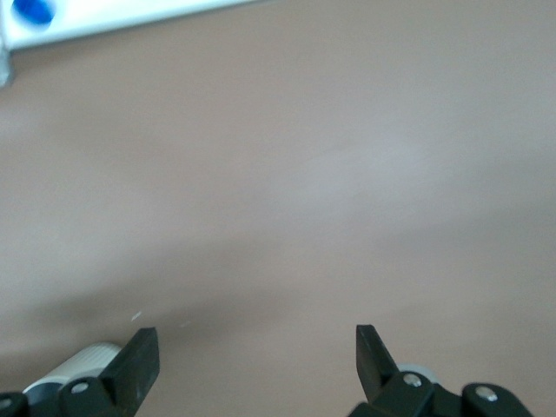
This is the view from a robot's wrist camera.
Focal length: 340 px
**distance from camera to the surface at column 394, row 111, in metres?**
I'd say 0.438 metres.

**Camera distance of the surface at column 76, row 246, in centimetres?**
That's 42.3 centimetres.

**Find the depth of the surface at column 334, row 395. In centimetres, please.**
43.1 centimetres.

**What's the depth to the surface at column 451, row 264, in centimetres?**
Somewhere near 43.8 centimetres.

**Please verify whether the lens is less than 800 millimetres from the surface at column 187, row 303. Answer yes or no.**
Yes

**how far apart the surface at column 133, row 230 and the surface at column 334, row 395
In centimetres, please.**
That's roughly 33.4 centimetres.

